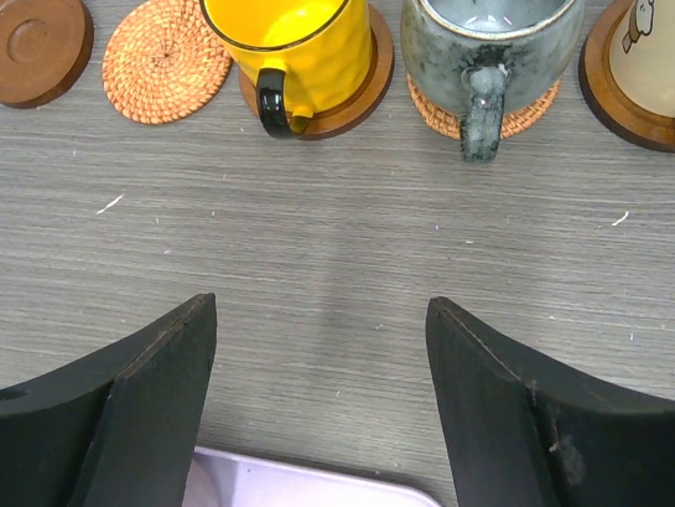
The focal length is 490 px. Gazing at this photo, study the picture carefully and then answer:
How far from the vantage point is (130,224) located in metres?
0.35

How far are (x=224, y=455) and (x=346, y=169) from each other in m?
0.20

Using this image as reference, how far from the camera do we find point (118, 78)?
1.200 ft

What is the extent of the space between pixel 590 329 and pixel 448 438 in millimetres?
196

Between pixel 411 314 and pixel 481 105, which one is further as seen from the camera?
pixel 411 314

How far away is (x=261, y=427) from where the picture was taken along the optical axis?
1.005 ft

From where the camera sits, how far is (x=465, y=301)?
298mm

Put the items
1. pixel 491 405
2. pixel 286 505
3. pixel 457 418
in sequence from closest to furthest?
pixel 491 405
pixel 457 418
pixel 286 505

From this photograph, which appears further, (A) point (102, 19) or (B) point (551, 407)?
(A) point (102, 19)

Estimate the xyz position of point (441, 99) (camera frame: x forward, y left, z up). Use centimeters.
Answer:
(27.3, -5.8, 8.6)

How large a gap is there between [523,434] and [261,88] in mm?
217

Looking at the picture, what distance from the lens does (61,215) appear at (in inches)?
14.16

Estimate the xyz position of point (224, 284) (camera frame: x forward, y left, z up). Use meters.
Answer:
(0.327, 0.076, -0.021)

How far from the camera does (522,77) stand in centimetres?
24.4

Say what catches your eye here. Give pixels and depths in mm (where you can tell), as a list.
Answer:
- grey-teal cup (496, 6)
- yellow cup (290, 15): 329 mm

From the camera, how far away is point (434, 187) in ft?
1.03

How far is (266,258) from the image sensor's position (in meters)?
0.33

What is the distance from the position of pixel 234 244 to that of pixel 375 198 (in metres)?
0.10
